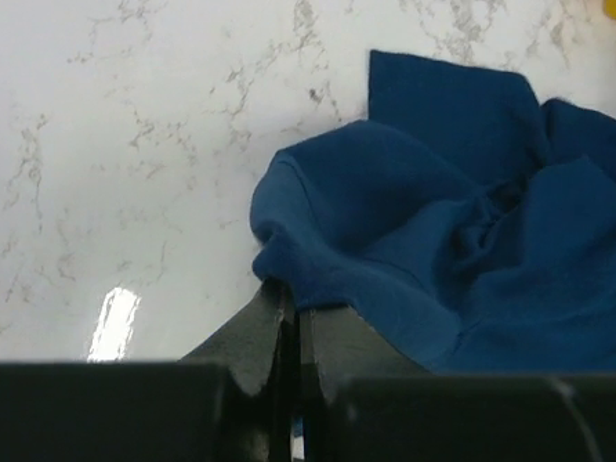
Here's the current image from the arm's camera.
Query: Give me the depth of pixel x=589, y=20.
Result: 546mm
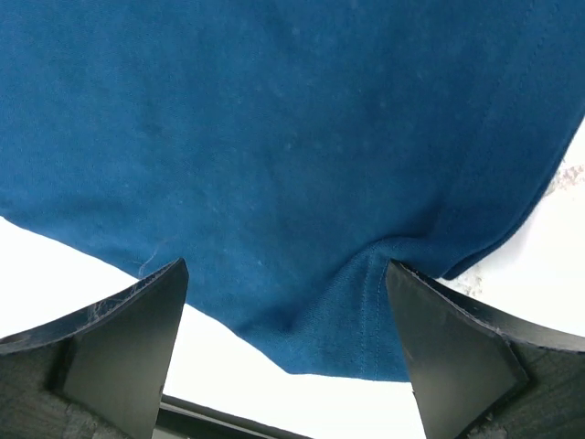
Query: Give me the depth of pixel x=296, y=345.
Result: 179mm
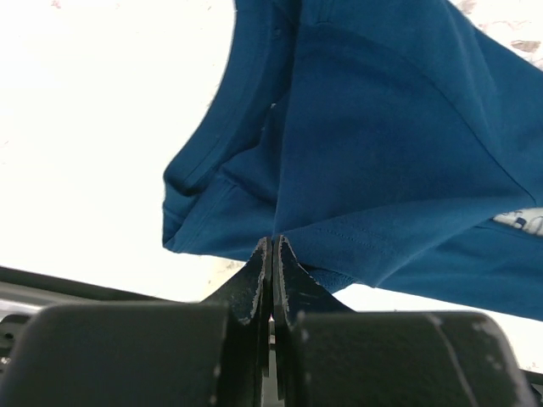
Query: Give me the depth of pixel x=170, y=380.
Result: 29mm
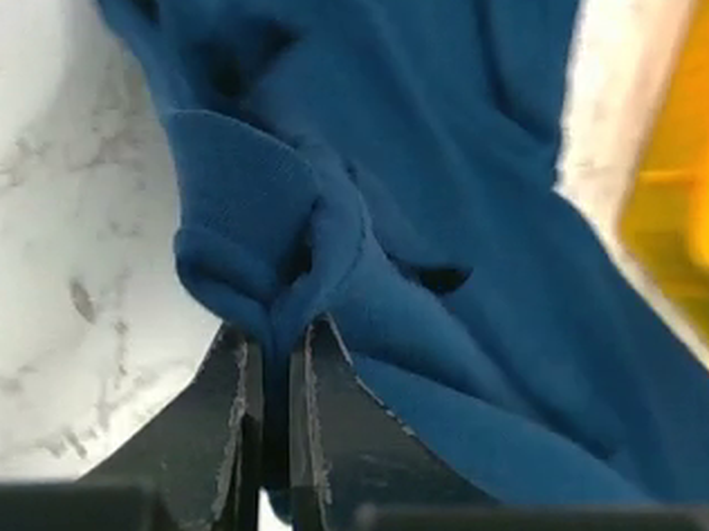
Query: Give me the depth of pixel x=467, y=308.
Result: 419mm
